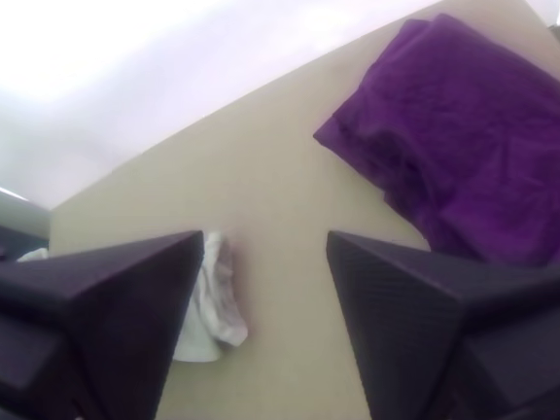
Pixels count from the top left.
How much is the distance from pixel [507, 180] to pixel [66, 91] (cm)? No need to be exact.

77

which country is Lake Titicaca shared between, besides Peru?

Bolivia

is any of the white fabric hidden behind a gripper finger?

Yes, the left finger covers part of it.

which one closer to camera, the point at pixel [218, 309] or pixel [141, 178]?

point at pixel [218, 309]

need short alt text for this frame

Gripper above fabrics on a table

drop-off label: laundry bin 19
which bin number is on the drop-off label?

The label says bin 19.

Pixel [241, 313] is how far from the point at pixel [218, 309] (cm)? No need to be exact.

4

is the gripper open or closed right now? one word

Open

